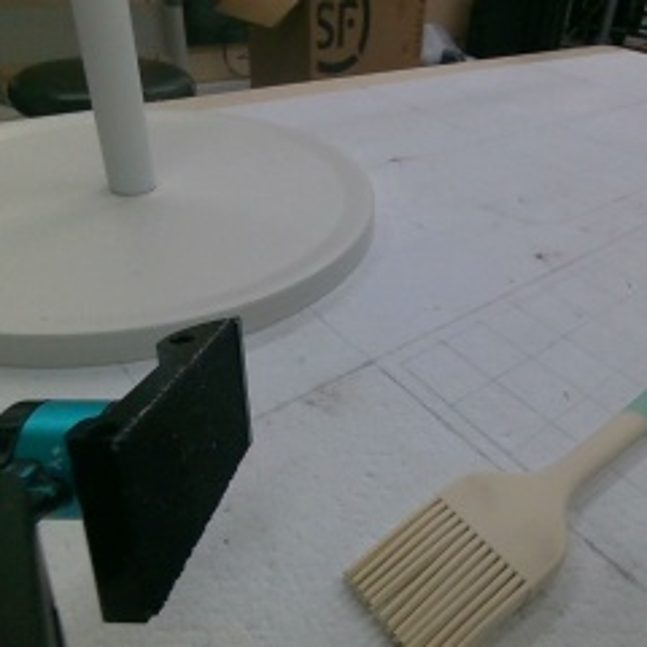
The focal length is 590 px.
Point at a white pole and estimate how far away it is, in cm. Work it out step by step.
Pixel: (103, 31)
Edge pixels: (93, 100), (141, 91)
Size in the image = sqrt((141 - 93)^2 + (100 - 91)^2) = 49 px
True size ≈ 1.8 cm
Depth = focal length * true size / size in the image = 590 * 1.8 / 49 = 21.7 cm
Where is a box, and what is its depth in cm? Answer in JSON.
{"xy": [319, 39], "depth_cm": 172.3}
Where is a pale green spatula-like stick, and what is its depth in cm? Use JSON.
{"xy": [470, 556], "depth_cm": 13.7}
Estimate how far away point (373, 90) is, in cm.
45.0
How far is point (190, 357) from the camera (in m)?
0.086
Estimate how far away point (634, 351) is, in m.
0.215
